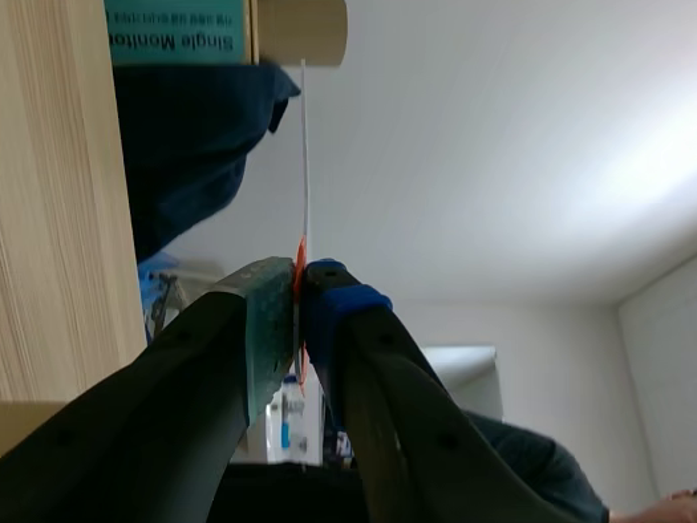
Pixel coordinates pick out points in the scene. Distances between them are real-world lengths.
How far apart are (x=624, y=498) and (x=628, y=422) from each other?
0.34 meters

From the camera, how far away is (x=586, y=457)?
236.4 cm

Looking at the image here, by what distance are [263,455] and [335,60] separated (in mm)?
1837

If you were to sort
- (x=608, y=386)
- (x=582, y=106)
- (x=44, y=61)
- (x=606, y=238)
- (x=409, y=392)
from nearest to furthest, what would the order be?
(x=409, y=392) < (x=44, y=61) < (x=582, y=106) < (x=606, y=238) < (x=608, y=386)

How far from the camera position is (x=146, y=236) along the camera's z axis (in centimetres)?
59.9

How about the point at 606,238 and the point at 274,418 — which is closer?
the point at 606,238

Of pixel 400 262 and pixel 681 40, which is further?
pixel 400 262

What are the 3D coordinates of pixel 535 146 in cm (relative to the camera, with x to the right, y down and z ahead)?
(50.2, -30.8, 139.0)

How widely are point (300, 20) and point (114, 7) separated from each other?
0.583ft

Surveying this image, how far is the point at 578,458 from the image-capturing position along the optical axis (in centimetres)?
236.4

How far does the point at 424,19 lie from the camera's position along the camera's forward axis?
3.334 ft

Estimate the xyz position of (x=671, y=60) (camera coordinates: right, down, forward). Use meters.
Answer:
(0.692, -0.432, 1.100)

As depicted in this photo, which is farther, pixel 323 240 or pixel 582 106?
pixel 323 240

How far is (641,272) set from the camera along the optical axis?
2158 millimetres

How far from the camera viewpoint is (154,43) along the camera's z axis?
0.49 m

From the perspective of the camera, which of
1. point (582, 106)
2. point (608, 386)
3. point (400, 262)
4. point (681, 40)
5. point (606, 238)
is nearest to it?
point (681, 40)

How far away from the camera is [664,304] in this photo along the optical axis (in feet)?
7.21

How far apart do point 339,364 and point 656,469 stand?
8.962 ft

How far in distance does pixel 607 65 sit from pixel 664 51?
4.34 inches

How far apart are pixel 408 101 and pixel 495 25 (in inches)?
10.62

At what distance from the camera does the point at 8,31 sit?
0.29 m

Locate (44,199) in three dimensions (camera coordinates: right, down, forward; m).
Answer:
(-0.192, -0.039, 0.325)

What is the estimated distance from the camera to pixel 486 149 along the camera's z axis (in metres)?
1.40
